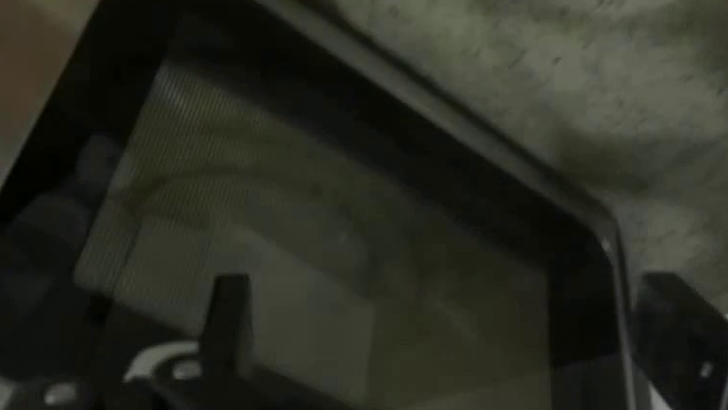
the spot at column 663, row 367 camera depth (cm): 15.2
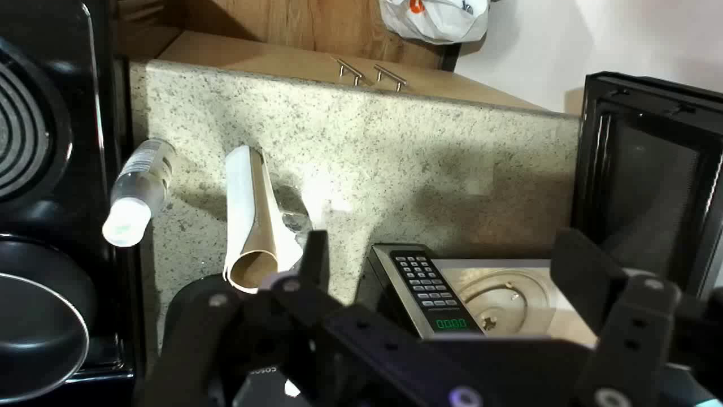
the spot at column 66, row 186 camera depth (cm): 51.1
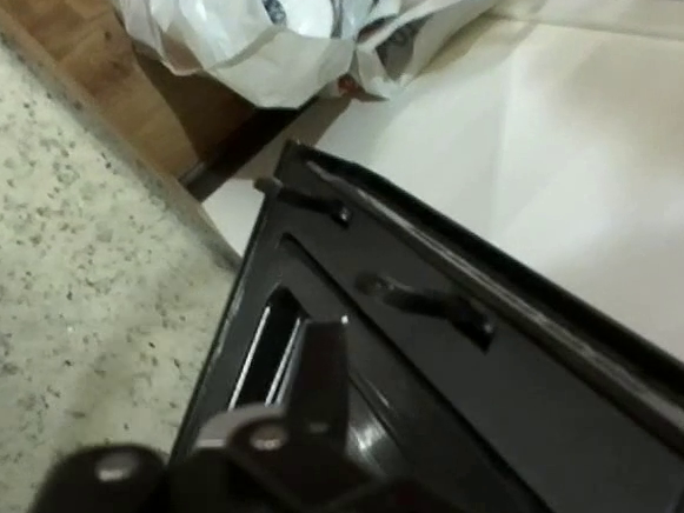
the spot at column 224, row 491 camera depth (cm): 11.4
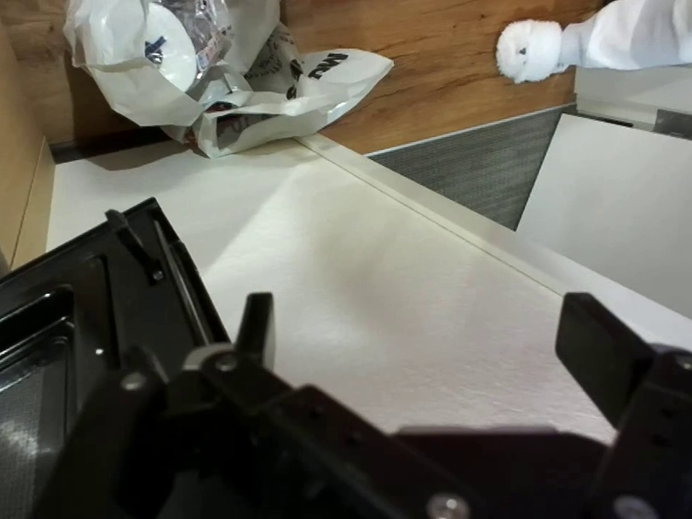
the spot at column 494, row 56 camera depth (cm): 139.6
